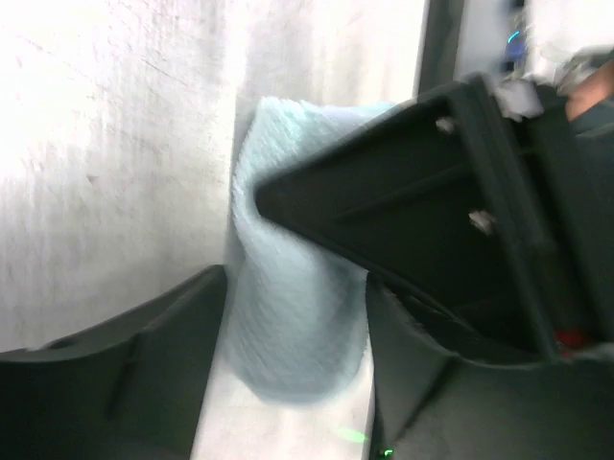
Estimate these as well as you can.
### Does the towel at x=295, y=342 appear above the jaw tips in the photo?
No.

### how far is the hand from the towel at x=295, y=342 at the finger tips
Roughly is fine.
The towel at x=295, y=342 is located 0.03 meters from the end effector's fingertips.

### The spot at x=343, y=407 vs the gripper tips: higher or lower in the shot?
In the shot, the spot at x=343, y=407 appears lower than the gripper tips.

